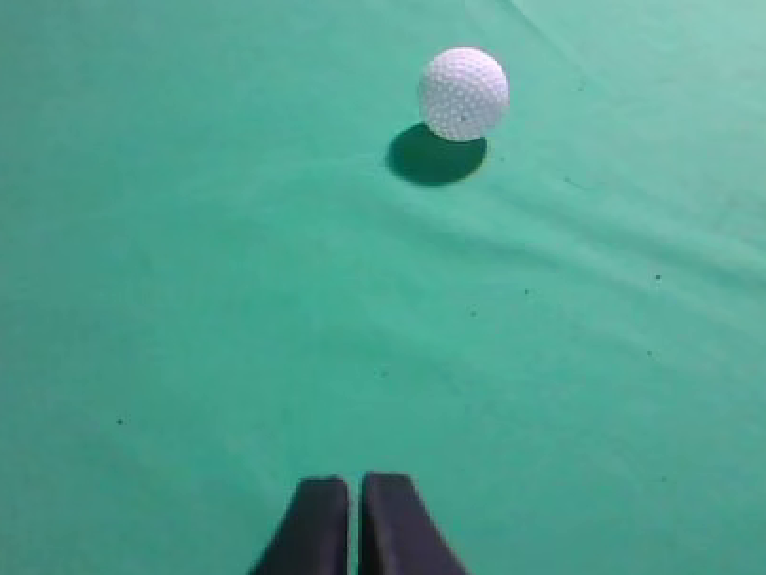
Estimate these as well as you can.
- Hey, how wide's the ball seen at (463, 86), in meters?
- 0.038 m
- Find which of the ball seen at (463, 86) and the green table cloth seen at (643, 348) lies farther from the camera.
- The ball
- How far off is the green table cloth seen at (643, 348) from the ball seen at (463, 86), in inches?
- 5.2 in
